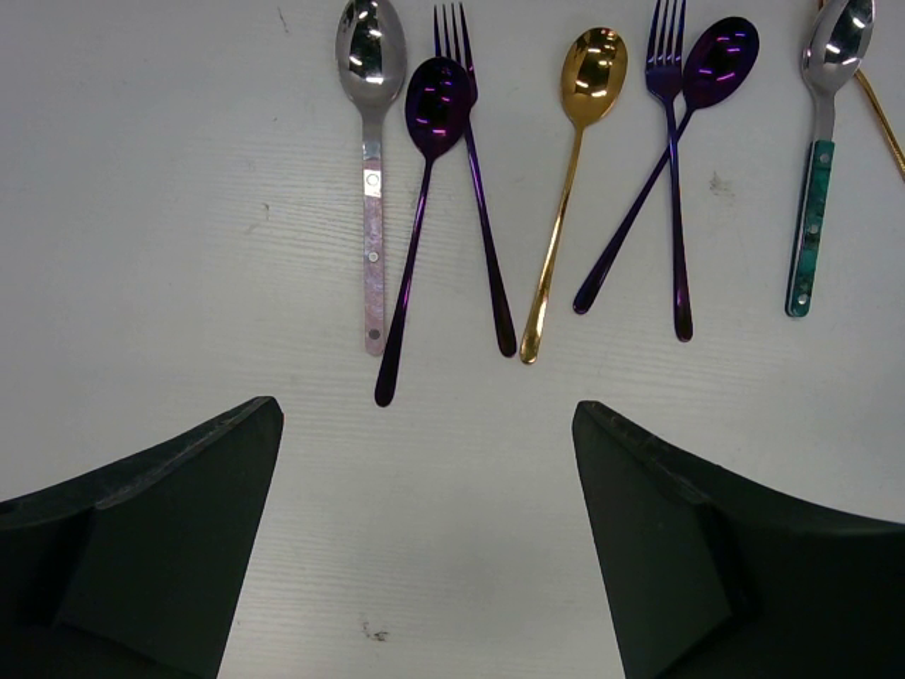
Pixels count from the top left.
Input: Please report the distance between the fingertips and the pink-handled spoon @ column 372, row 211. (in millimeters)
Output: 211 mm
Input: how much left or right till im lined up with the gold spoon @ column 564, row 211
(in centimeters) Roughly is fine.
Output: right 8 cm
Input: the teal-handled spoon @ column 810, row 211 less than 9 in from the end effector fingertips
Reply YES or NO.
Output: NO
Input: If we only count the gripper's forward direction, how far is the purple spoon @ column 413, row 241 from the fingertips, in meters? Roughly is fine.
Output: 0.18 m
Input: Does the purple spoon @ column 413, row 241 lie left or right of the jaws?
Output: left
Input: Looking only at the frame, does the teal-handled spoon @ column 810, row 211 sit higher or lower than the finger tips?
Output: higher
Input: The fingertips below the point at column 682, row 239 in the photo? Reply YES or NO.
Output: YES
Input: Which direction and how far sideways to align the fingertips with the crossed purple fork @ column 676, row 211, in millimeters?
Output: right 150 mm
